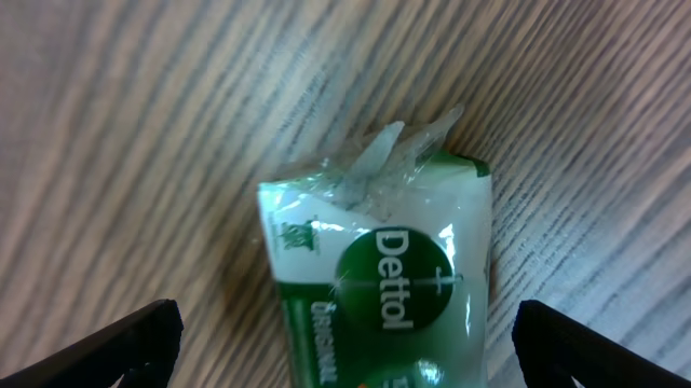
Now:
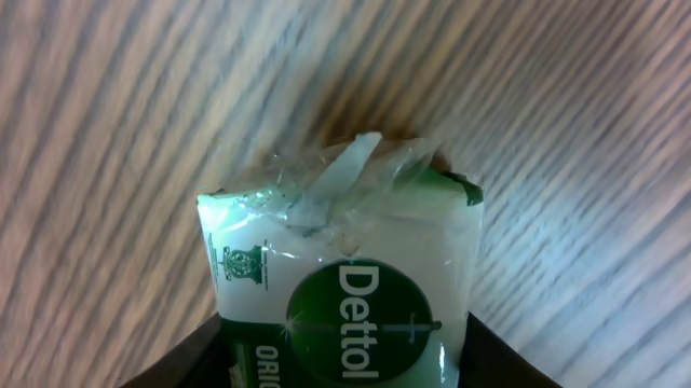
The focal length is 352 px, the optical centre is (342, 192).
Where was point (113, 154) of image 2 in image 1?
[171, 183]
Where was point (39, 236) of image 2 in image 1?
[104, 250]
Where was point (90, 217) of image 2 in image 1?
[147, 234]
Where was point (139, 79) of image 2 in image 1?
[196, 123]
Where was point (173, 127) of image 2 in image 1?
[220, 161]
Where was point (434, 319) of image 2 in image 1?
moved
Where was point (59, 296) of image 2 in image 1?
[115, 303]
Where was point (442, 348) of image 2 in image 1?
moved
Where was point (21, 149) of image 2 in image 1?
[97, 178]
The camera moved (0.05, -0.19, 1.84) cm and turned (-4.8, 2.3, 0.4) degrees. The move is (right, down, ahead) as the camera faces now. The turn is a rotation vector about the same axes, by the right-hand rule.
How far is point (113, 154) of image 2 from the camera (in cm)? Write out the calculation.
Same point in image 1: (171, 183)
Lens distortion: small
Corrected for the turn = (171, 183) rotated by (4.8, -2.3, -0.4) degrees = (152, 154)
Parallax in x = 152 − 113 = 39 px
Pixels from centre = 152 − 342 = -190 px
Depth = (focal length × move right − pixels from centre × move ahead) / parallax = (352 × 0.05 − (-190) × 1.84) / 39 = (17.6 − (-349.6)) / 39 = 367.2 / 39 = 9.4 cm
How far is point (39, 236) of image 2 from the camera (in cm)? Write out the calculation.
Same point in image 1: (104, 250)
Lens distortion: small
Corrected for the turn = (104, 250) rotated by (4.8, -2.3, -0.4) degrees = (86, 223)
Parallax in x = 86 − 39 = 47 px
Pixels from centre = 86 − 342 = -256 px
Depth = (focal length × move right − pixels from centre × move ahead) / parallax = (352 × 0.05 − (-256) × 1.84) / 47 = (17.6 − (-471.04)) / 47 = 488.64 / 47 = 10.4 cm
